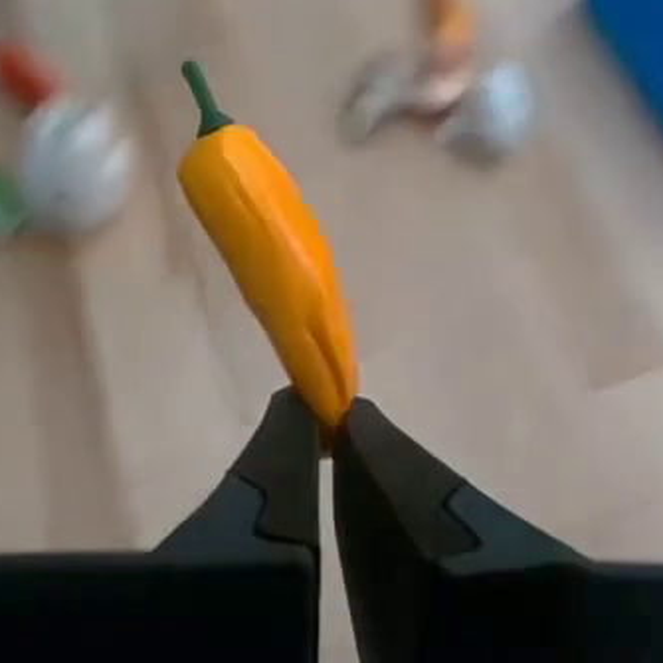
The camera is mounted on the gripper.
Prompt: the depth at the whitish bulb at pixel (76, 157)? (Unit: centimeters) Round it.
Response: From the lens, the whitish bulb at pixel (76, 157) is about 23 cm away.

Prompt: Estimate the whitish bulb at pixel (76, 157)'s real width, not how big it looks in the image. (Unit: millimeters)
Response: The whitish bulb at pixel (76, 157) is approximately 39 mm in width.

